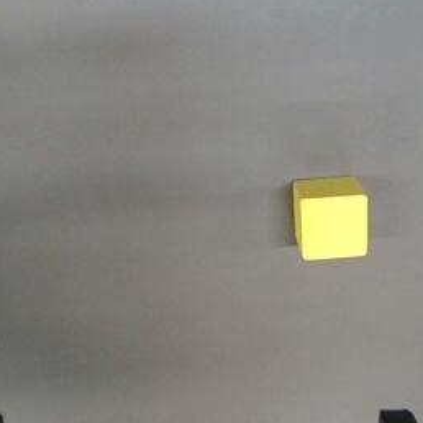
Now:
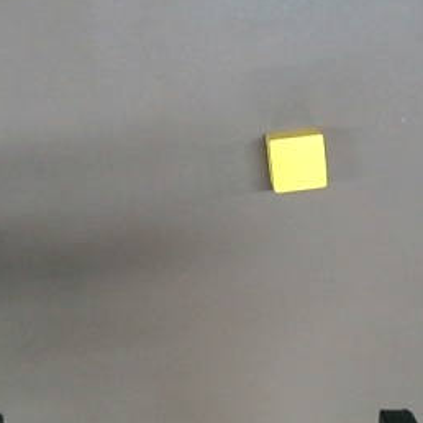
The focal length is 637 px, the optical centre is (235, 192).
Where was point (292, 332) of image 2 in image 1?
[307, 400]
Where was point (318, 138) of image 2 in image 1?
[361, 199]
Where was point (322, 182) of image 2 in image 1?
[360, 251]
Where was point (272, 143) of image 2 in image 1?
[304, 201]
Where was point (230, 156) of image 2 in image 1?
[248, 204]
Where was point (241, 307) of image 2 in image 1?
[251, 372]
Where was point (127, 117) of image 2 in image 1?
[125, 153]
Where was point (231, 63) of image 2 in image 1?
[257, 94]
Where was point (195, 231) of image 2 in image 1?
[202, 288]
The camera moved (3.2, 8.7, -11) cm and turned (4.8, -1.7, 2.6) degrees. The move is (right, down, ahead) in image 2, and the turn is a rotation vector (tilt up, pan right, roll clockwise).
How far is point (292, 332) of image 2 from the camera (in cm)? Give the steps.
Match in image 1: (307, 400)
Lens distortion: small
With the camera's turn undone = (307, 400) rotated by (-4.8, 1.7, -2.6) degrees = (340, 458)
Disparity in y = 458 − 332 = 126 px
Pixels from centre = 458 − 192 = 266 px
Depth = (focal length × move down − pixels from centre × move ahead) ÷ disparity = (637 × 8.7 − 266 × (-11)) ÷ 126 = (5541.9 − (-2926)) ÷ 126 = 8467.9 ÷ 126 = 67.2 cm
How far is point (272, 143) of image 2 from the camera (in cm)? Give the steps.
Match in image 1: (304, 201)
Lens distortion: small
With the camera's turn undone = (304, 201) rotated by (-4.8, 1.7, -2.6) degrees = (325, 251)
Disparity in y = 251 − 143 = 108 px
Pixels from centre = 251 − 192 = 59 px
Depth = (focal length × move down − pixels from centre × move ahead) ÷ disparity = (637 × 8.7 − 59 × (-11)) ÷ 108 = (5541.9 − (-649)) ÷ 108 = 6190.9 ÷ 108 = 57.3 cm
